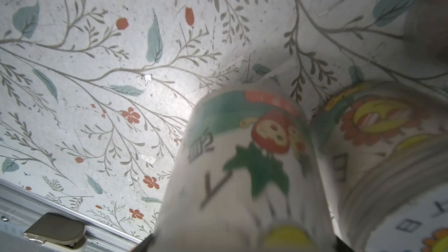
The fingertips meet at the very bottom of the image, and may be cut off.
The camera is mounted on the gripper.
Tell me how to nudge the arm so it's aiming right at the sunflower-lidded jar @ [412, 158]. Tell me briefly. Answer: That's 2.6 in to the right and 2.0 in up.
